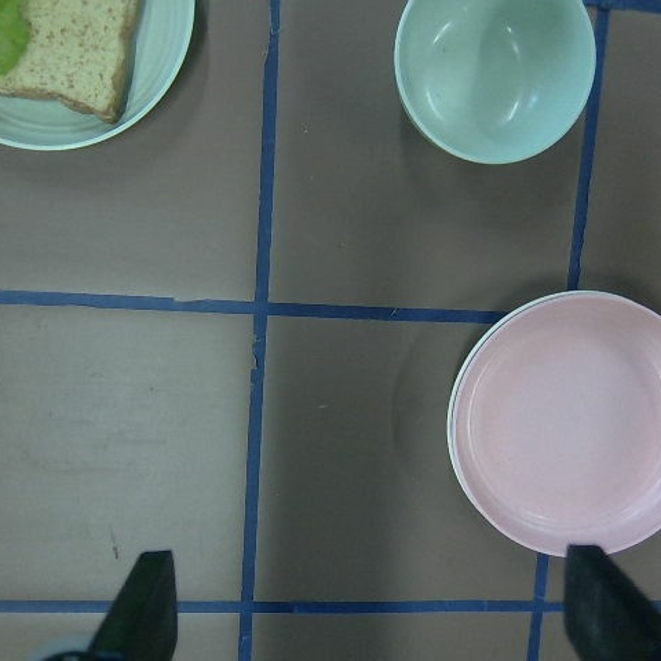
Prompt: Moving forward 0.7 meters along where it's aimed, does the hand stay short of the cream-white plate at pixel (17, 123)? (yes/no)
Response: No

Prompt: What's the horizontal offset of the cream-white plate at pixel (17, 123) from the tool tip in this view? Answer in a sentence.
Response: Taken left-right from the claw, the cream-white plate at pixel (17, 123) is located 0.221 meters left.

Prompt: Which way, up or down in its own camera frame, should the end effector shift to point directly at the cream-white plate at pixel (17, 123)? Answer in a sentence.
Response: Judging by the wrist camera, the tool tip reaches alignment with the cream-white plate at pixel (17, 123) by moving up.

